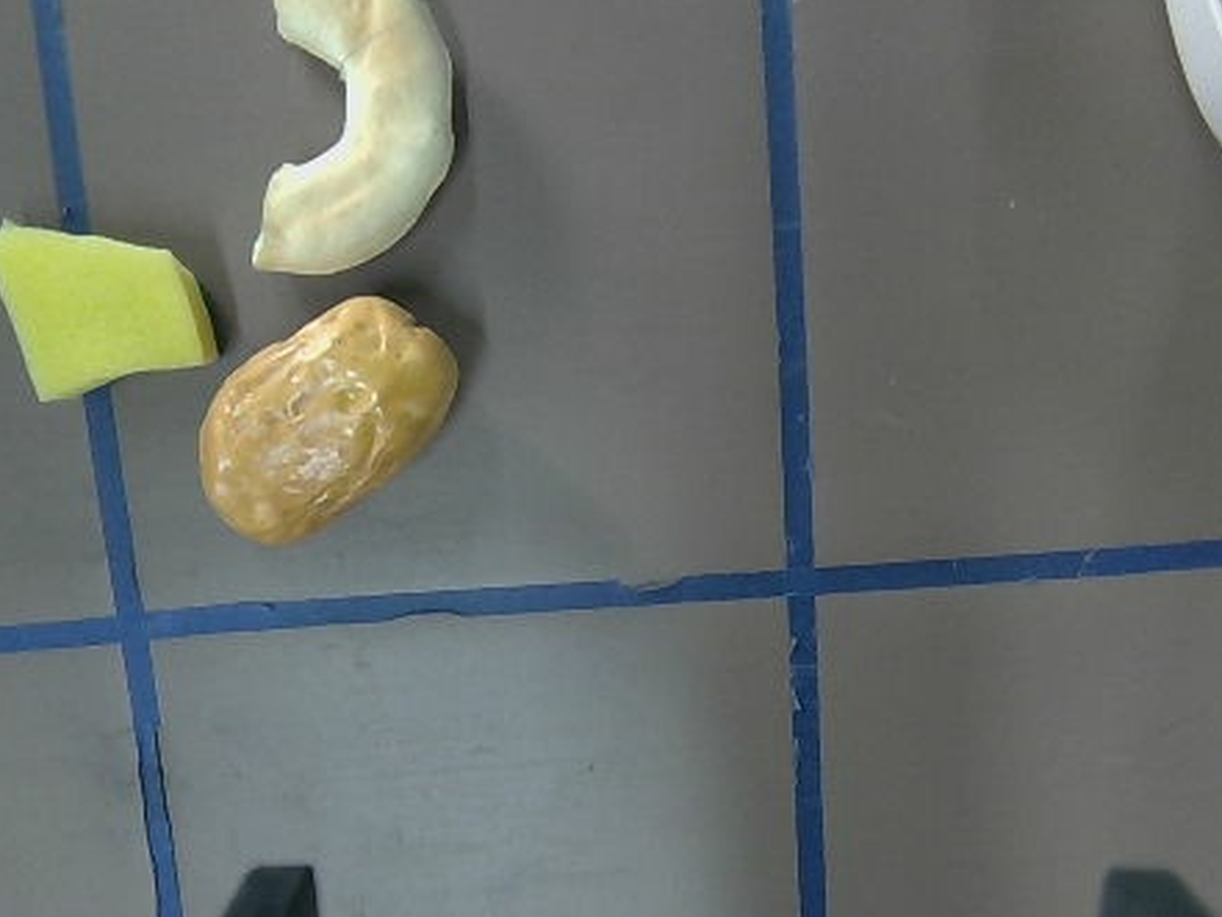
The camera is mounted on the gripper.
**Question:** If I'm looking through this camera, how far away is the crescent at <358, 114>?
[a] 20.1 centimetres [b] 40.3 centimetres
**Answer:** [b]

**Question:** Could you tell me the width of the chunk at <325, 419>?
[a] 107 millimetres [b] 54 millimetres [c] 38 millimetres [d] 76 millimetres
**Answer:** [b]

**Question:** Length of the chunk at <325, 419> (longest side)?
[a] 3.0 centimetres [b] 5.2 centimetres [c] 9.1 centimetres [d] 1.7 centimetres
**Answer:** [c]

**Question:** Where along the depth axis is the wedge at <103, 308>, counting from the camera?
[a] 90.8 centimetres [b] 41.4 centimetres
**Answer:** [b]

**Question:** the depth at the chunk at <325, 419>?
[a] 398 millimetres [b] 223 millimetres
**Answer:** [a]

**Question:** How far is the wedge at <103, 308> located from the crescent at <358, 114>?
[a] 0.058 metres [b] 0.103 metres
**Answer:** [b]

